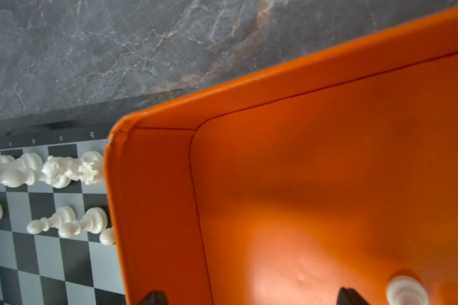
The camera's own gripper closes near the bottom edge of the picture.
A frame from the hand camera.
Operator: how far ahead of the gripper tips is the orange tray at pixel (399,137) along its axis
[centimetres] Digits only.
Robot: 3.5
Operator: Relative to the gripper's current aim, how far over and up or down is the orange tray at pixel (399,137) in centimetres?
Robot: 6.5 right, then 5.1 up
